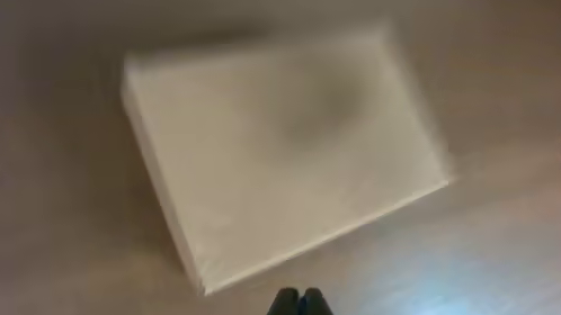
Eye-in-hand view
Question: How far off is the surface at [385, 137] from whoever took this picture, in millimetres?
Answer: ~264 millimetres

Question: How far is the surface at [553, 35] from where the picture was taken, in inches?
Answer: ~21.5 inches

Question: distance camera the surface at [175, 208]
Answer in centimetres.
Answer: ~20.8 centimetres

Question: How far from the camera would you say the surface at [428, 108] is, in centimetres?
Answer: ~42.5 centimetres

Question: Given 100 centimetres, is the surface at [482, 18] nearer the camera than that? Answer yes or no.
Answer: yes

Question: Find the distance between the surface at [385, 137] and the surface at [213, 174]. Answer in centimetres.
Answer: ~12.7 centimetres

